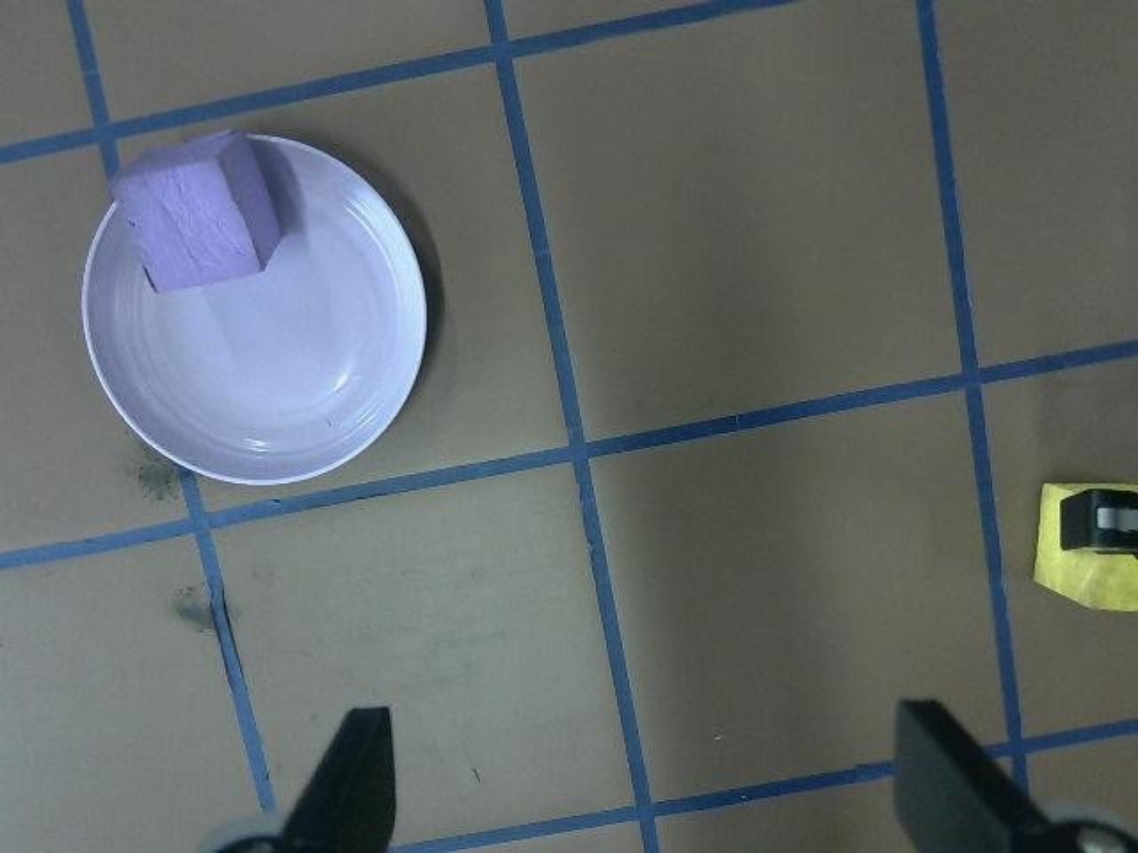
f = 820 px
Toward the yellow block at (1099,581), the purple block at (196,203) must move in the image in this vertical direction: down.
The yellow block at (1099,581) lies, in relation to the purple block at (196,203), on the right side of it in the image.
